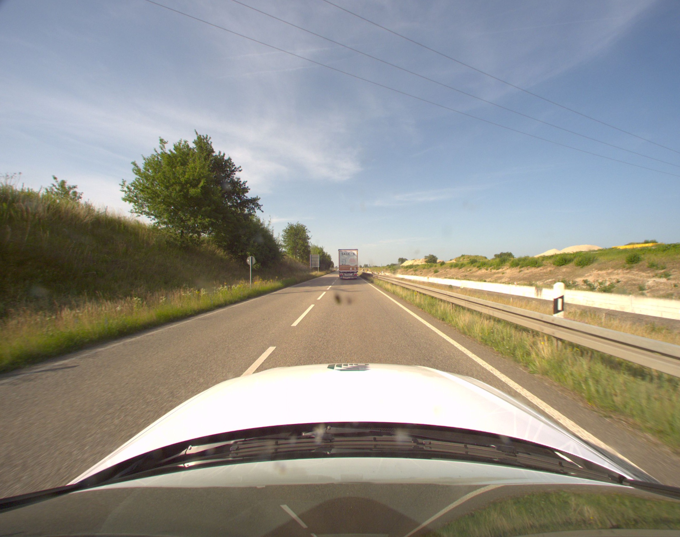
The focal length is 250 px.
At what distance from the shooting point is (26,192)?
39.6ft

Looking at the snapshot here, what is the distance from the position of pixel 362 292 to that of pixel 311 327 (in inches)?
367

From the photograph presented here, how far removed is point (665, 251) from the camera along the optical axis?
1607 inches

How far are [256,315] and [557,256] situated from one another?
7576cm

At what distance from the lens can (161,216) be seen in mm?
20807

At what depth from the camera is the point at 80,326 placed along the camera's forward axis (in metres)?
5.60

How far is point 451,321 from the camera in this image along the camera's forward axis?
6551 millimetres

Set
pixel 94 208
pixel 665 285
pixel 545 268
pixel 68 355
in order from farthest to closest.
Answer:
pixel 545 268, pixel 665 285, pixel 94 208, pixel 68 355

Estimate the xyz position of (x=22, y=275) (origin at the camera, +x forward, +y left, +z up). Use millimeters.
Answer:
(8049, 10209, -255)

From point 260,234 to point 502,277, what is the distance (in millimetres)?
64322

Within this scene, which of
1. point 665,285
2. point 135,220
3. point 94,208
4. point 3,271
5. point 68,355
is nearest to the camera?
point 68,355

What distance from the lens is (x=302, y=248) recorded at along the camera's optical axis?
2691 inches

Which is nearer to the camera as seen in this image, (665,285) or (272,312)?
(272,312)

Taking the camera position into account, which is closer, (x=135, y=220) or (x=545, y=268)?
(x=135, y=220)

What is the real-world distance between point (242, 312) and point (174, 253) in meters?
11.9

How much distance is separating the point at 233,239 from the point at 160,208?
993cm

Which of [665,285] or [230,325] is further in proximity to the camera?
[665,285]

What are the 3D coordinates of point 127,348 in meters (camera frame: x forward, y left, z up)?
(5.24, 4.47, -1.67)

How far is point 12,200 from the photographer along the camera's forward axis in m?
10.2

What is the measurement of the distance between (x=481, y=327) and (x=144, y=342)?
293 inches

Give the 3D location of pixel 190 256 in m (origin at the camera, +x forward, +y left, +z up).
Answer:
(19.80, 11.98, 0.83)

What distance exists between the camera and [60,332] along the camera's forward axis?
5282mm

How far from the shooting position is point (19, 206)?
11373 millimetres
